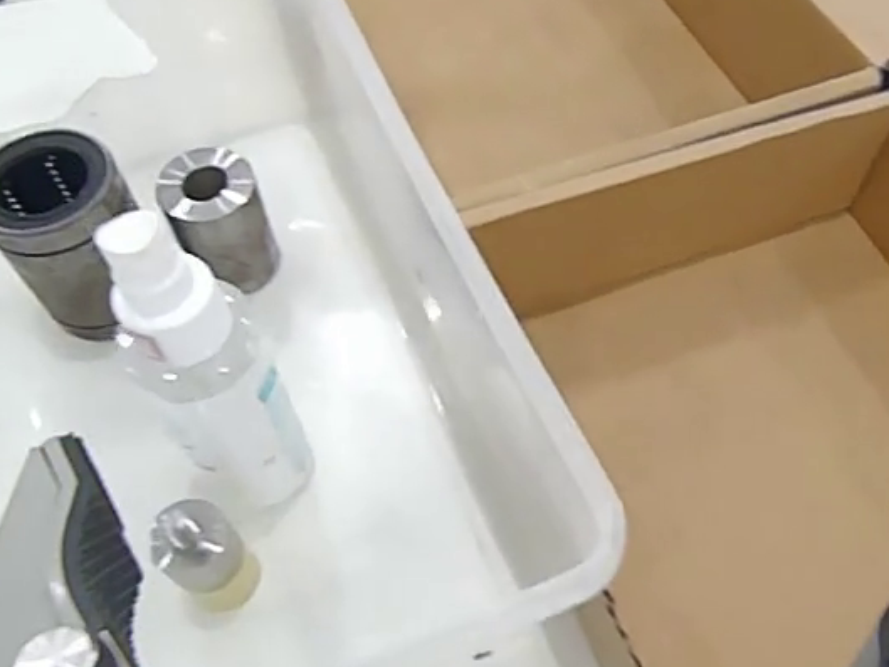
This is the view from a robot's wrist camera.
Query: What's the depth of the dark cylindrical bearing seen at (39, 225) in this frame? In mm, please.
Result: 279 millimeters
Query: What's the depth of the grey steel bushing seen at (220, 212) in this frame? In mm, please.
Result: 308 millimeters
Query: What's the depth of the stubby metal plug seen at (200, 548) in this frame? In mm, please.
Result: 249 millimeters
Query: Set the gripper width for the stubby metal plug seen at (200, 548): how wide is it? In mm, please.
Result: 24 millimeters
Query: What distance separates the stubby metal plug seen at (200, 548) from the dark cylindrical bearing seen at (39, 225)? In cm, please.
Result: 13.1 centimeters
